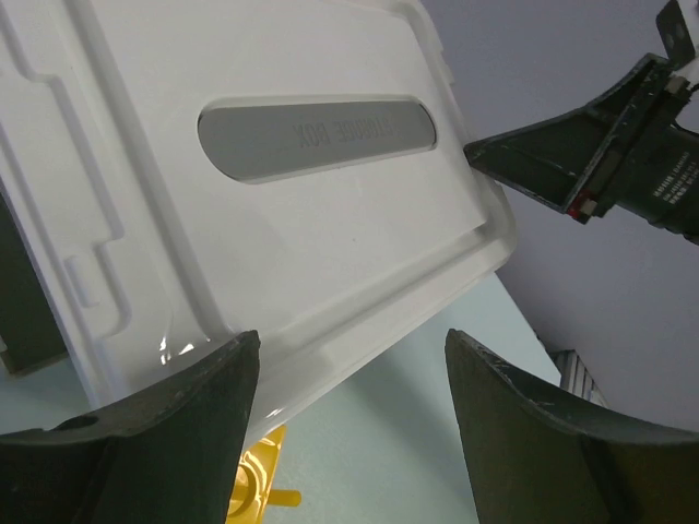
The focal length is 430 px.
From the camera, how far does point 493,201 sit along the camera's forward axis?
30.8cm

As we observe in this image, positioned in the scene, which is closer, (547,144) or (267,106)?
(267,106)

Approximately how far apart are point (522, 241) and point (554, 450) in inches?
24.27

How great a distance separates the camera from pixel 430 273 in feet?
0.777

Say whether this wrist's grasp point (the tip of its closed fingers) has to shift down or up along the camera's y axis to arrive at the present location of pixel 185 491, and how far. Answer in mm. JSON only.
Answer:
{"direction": "down", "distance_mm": 25}

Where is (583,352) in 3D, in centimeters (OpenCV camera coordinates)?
(38.8, 14.6, 71.4)

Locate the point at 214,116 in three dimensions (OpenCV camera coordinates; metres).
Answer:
(-0.055, -0.060, 0.169)

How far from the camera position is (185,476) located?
0.259ft

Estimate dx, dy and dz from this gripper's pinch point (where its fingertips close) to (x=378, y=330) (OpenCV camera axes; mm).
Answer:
(13, 12, 44)

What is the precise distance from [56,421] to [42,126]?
0.579ft

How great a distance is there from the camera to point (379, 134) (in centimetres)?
24.2

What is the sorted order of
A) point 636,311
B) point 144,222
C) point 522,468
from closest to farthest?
point 522,468, point 144,222, point 636,311

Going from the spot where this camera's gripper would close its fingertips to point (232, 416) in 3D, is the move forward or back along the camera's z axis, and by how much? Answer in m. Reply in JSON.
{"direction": "back", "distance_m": 0.040}

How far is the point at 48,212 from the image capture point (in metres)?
0.119

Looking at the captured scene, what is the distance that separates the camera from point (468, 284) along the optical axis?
9.98 inches

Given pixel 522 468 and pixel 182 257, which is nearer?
pixel 522 468

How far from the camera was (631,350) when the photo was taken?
0.670 meters

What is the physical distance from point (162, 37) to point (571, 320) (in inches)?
27.50

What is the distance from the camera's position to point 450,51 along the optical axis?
51.8 cm

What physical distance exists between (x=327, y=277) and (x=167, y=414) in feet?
0.379

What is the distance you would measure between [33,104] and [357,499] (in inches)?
13.39

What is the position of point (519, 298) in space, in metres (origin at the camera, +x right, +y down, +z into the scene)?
(0.275, 0.055, 0.705)

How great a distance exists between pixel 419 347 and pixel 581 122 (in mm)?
262

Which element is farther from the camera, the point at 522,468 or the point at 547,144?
the point at 547,144

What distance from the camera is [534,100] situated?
1.676ft

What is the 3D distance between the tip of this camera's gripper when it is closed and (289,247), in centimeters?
4.4

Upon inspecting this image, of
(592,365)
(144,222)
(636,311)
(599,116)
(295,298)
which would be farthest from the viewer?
(592,365)
